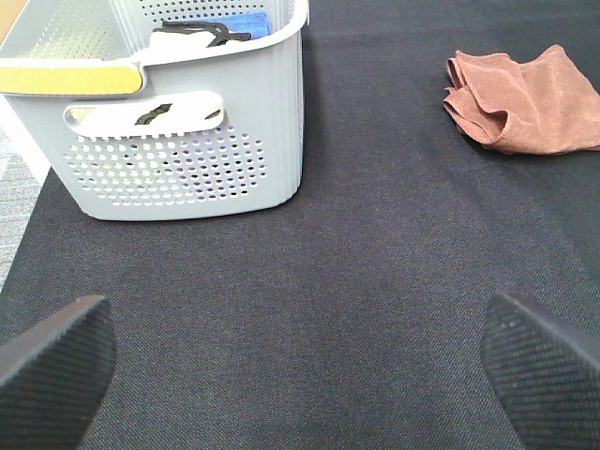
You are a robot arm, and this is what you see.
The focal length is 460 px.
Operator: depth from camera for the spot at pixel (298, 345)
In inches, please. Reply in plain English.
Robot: 14.6 in or so.
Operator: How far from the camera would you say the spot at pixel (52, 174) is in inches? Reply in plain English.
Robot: Maybe 20.7 in.
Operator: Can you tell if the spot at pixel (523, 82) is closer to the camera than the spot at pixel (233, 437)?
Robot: no
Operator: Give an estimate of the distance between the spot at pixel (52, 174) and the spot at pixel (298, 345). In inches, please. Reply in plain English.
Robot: Best guess: 13.8 in.
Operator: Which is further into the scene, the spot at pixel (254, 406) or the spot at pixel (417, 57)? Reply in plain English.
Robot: It's the spot at pixel (417, 57).
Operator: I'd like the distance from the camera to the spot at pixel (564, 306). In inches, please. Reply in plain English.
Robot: 15.1 in.
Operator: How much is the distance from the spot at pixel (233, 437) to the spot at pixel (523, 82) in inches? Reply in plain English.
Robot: Close to 18.6 in.
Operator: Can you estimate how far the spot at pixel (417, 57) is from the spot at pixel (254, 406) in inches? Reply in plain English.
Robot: approx 19.4 in
